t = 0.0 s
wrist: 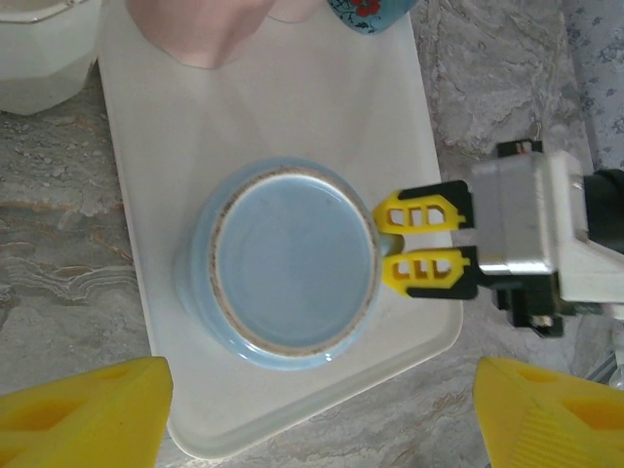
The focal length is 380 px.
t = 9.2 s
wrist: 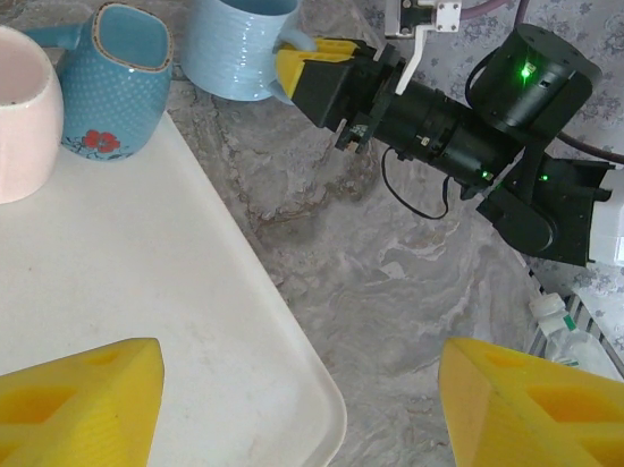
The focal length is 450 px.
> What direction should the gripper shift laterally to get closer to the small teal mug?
left
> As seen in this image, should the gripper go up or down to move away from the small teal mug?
down
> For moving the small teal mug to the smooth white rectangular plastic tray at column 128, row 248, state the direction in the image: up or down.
down
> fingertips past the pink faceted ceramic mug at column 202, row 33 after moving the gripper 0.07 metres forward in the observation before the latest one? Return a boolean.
false
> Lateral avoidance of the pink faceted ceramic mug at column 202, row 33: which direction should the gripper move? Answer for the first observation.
right
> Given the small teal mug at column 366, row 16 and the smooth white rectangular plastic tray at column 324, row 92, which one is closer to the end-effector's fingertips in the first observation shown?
the smooth white rectangular plastic tray
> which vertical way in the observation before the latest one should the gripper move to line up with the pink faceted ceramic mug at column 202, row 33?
up
